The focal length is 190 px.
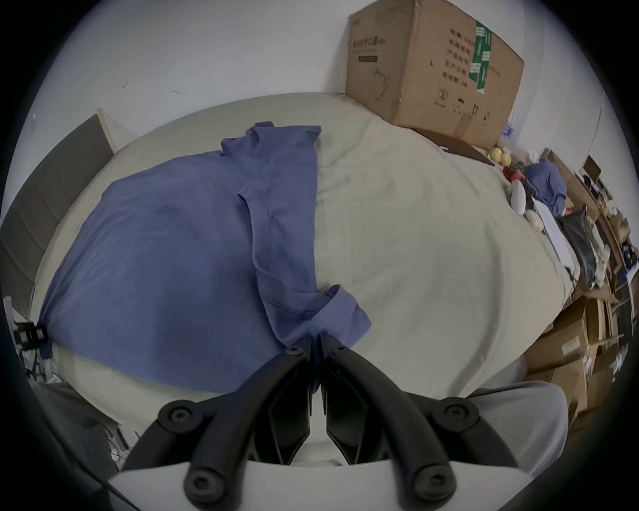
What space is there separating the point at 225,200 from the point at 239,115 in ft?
1.642

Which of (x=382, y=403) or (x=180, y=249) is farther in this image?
(x=180, y=249)

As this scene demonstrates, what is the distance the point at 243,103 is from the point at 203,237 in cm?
82.5

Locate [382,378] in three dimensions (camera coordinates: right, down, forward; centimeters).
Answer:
(2.5, 4.8, 6.2)

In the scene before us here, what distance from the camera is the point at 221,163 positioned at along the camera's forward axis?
0.256 m

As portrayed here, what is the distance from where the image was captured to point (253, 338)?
0.465 feet

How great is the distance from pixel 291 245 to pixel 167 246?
15.5 centimetres

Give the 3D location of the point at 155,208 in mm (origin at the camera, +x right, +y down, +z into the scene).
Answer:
(-246, -71, 209)

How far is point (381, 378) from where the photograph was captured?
6.3 centimetres

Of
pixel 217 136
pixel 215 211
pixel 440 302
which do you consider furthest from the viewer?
pixel 217 136

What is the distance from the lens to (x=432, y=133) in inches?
17.92

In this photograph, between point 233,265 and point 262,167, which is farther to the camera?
point 262,167

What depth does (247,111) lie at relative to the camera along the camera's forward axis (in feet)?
1.679

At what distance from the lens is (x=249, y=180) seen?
0.235 metres

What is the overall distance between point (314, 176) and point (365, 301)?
0.173m

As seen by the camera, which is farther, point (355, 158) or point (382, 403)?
point (355, 158)

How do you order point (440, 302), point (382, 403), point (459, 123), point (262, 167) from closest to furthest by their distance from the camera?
1. point (382, 403)
2. point (440, 302)
3. point (262, 167)
4. point (459, 123)

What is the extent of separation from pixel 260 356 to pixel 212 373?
4.6 centimetres

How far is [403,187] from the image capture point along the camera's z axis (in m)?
0.262

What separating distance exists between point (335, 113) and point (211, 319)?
1.985 ft

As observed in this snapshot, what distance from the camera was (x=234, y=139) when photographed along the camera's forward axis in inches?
11.08

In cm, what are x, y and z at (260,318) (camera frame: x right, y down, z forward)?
(-5.0, 5.3, 15.1)

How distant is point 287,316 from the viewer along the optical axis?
0.141 m
